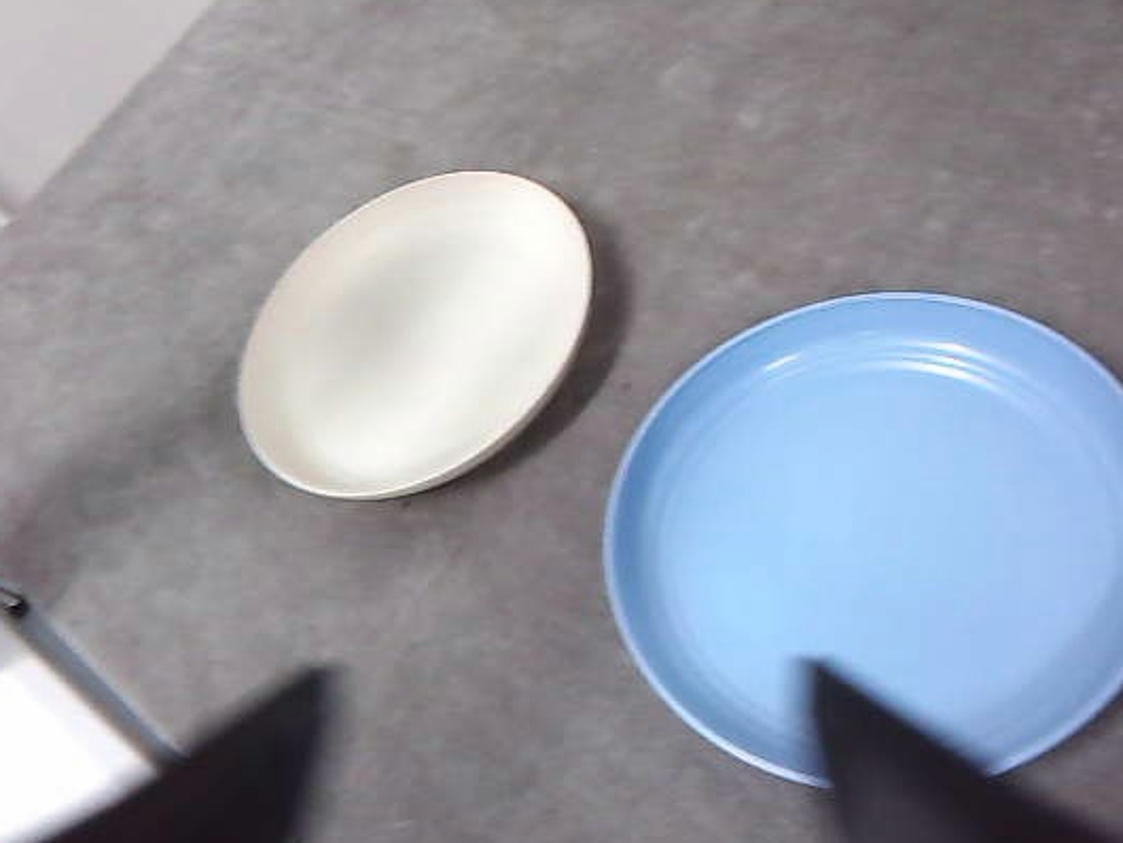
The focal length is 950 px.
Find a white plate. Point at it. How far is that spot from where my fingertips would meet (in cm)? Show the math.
Where the fingertips would meet: at (571, 690), depth ≈ 12.3 cm
White plate: at (420, 333), depth ≈ 51.5 cm
Ahead = object depth - fingertip depth = 51.5 - 12.3 = 39.2 cm
Right of the fingertips ≈ -7.8 cm
Down from the fingertips ≈ -9.9 cm
Total distance = √(ahead² + right² + down²) = √(39.2² + (-7.8)² + (-9.9)²) = 41.2 cm
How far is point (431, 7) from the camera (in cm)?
66.5
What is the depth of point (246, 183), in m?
0.646
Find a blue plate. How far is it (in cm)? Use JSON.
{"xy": [895, 526], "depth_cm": 36.7}
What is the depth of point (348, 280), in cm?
54.7
